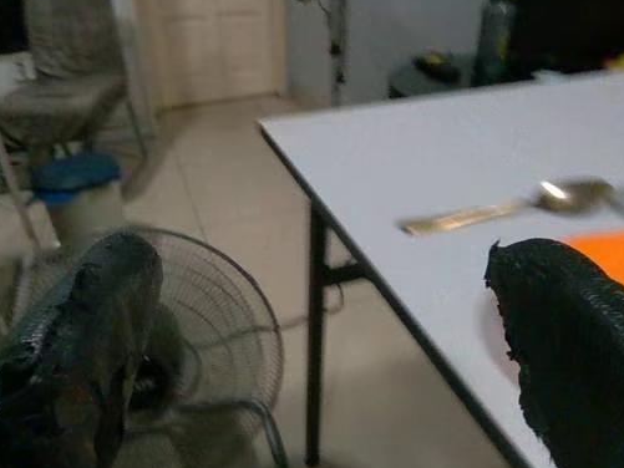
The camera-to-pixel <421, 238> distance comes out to 41 cm.
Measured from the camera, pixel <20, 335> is 6 cm away.
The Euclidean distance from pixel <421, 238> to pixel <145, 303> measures 34 cm.
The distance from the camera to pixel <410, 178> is 50 cm.
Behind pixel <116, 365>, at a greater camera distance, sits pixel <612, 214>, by 36 cm.
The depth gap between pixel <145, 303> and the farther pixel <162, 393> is 67 cm.
